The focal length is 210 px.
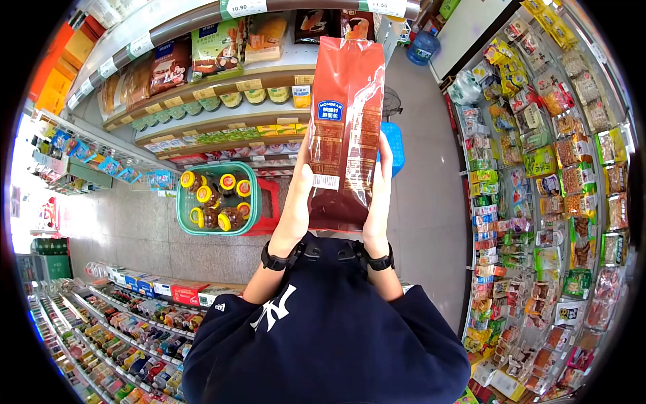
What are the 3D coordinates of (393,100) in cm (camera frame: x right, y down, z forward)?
(46.0, -69.5, 128.8)

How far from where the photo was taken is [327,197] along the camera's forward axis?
25.3 cm

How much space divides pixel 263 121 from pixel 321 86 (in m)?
0.450

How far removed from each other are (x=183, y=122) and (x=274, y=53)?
0.441 meters

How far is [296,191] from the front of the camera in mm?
239

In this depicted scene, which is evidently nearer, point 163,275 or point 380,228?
point 380,228

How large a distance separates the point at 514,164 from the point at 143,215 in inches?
131.67

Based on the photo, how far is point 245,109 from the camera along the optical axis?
0.567 metres

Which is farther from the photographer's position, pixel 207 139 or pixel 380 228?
pixel 207 139

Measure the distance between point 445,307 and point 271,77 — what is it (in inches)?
84.29

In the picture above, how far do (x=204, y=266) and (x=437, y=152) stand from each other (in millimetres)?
2233

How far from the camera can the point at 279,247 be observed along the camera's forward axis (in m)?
0.294

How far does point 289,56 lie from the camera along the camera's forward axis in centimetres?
37.7

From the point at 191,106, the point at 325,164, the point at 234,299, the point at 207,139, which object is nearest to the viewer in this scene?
the point at 325,164

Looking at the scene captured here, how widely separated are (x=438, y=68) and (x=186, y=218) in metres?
2.528

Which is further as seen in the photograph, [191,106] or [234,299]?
[191,106]

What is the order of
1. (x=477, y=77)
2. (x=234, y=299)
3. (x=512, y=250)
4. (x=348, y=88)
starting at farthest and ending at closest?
(x=477, y=77) → (x=512, y=250) → (x=234, y=299) → (x=348, y=88)

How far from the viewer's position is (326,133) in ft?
0.722

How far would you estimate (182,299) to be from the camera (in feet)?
3.773

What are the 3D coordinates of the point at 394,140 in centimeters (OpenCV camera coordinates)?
(38.1, -33.7, 111.5)

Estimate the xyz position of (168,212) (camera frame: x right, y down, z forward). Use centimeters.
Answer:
(-142.5, 12.2, 144.4)

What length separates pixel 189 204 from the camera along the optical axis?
87.4 cm

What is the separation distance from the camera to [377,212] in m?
0.260
